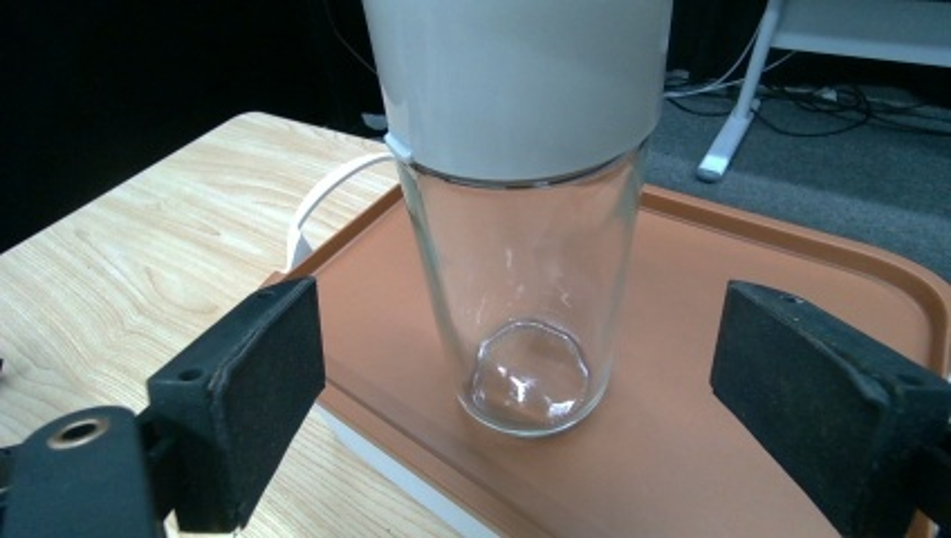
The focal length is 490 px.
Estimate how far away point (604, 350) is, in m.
0.156
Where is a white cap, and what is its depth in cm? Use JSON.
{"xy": [523, 79], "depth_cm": 8.3}
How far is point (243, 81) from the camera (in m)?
1.199
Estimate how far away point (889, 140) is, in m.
1.425
